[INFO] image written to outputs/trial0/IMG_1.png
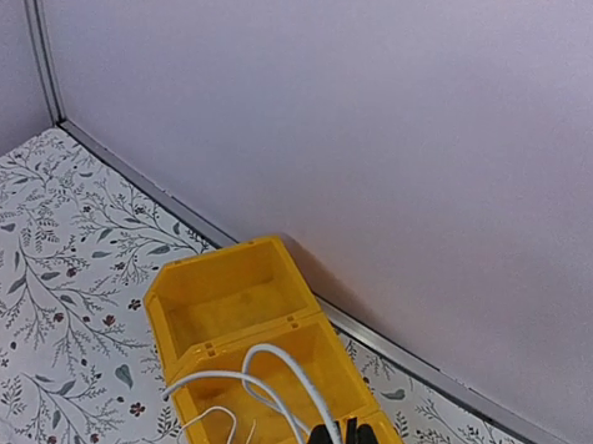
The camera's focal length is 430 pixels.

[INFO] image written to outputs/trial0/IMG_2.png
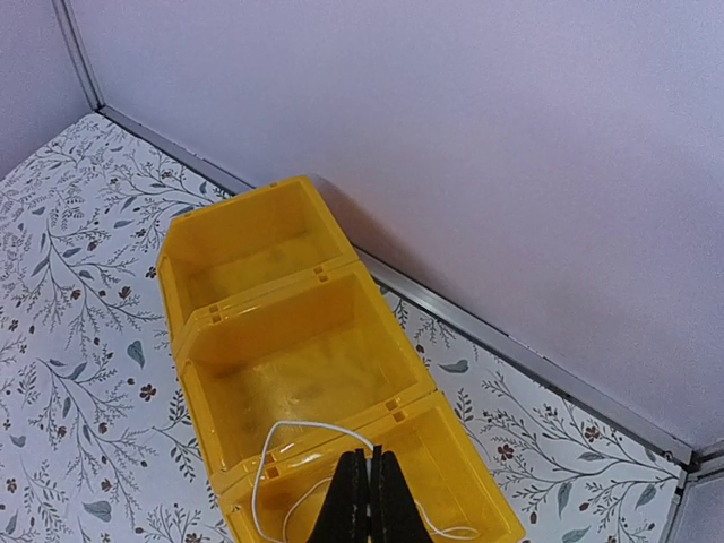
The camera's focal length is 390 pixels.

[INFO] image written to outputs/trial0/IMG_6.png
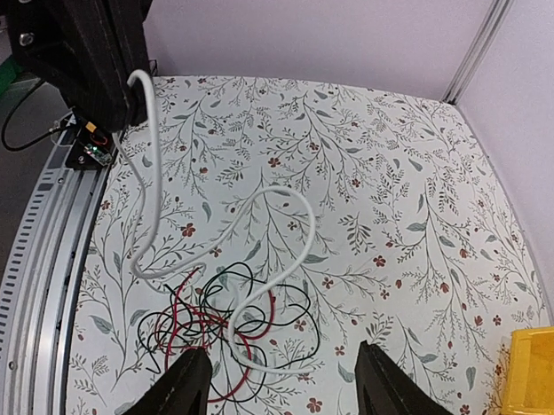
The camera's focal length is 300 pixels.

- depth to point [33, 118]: 0.451 m
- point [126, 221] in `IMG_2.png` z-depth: 0.437 m
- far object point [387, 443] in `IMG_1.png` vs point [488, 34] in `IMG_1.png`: point [387, 443] in `IMG_1.png`
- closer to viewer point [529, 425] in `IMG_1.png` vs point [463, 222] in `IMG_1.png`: point [463, 222] in `IMG_1.png`
